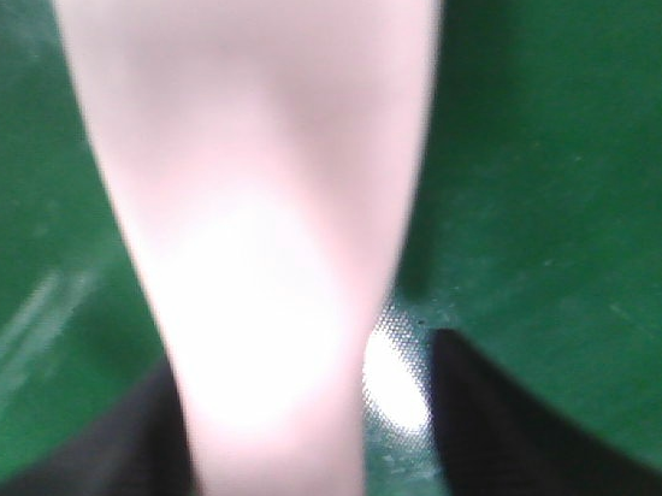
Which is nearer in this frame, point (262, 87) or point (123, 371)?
point (262, 87)

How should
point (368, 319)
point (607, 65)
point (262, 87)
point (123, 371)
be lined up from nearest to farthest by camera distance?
point (262, 87) < point (368, 319) < point (607, 65) < point (123, 371)

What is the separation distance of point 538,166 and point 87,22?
9.3 cm

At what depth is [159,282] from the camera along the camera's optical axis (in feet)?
0.296

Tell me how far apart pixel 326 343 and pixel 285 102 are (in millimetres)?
37

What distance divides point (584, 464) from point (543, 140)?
7.4cm

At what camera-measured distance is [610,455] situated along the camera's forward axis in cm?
7.6

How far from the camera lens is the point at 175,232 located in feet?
0.281

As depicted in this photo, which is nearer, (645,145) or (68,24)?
(68,24)

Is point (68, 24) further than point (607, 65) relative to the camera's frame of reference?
No

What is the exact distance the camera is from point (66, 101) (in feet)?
0.404

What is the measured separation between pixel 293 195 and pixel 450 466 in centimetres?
5.8

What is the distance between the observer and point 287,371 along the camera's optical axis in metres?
0.091

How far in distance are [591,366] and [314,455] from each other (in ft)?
0.297

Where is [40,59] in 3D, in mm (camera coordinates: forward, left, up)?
(119, 59, 38)

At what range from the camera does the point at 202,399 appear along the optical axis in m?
0.097

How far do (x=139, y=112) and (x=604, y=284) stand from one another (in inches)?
4.48

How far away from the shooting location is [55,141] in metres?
0.127

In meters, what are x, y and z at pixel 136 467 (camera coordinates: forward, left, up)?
(0.078, 0.025, -0.029)

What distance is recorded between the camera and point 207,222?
0.274 ft

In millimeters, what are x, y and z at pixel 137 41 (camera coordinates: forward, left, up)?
(77, 25, 27)

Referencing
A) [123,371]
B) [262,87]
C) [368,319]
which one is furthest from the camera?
[123,371]

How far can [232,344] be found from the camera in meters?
0.090
